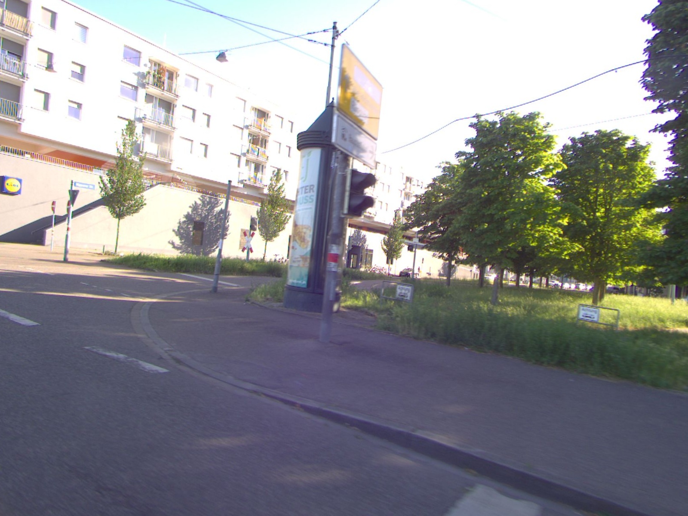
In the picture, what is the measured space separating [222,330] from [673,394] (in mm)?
7420

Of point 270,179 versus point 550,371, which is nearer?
point 550,371

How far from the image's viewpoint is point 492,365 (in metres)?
6.95

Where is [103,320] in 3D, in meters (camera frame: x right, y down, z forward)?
(-4.44, 1.12, 7.87)

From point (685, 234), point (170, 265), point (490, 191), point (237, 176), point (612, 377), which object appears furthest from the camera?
point (237, 176)

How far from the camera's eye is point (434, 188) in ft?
87.2

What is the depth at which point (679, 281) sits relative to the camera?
11.5m

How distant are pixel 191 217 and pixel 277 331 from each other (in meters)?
32.2

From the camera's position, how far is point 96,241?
31.0m

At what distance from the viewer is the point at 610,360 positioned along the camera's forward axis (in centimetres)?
680

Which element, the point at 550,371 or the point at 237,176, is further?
the point at 237,176

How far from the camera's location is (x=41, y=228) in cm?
2959

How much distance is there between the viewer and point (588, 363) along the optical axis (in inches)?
274

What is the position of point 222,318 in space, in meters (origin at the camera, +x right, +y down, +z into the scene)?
(-2.59, 1.26, 9.09)

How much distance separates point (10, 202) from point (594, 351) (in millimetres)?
33727

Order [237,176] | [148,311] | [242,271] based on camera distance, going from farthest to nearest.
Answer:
1. [237,176]
2. [242,271]
3. [148,311]

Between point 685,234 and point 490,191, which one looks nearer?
point 685,234

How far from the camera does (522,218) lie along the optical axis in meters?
15.7

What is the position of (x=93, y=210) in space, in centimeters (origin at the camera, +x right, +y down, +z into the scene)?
(-1793, -324, 3071)

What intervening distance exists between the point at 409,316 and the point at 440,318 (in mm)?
931

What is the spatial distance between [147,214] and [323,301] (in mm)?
28260

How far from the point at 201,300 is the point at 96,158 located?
29397mm

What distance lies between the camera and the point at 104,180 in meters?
32.9
